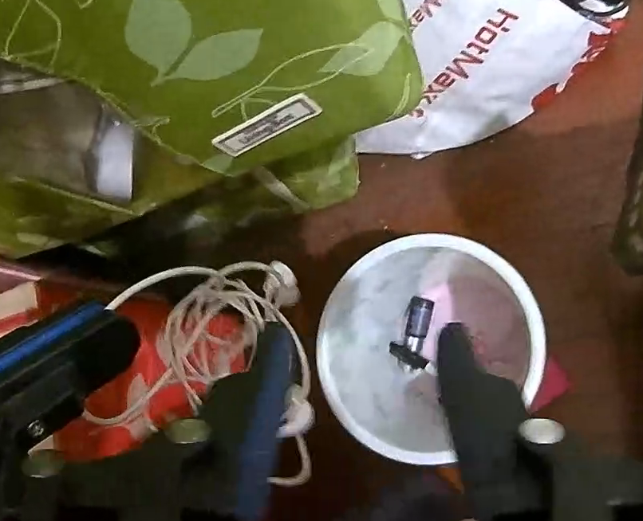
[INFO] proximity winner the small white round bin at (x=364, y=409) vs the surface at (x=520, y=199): The small white round bin at (x=364, y=409)
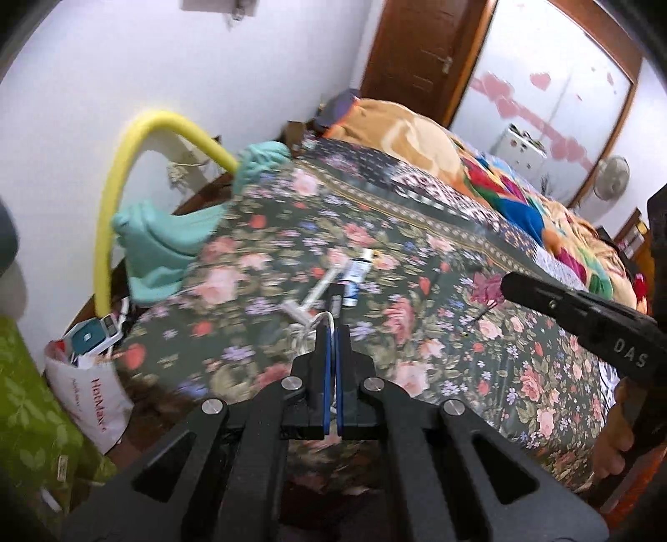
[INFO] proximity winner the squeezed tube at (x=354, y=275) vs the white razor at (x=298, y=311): The white razor
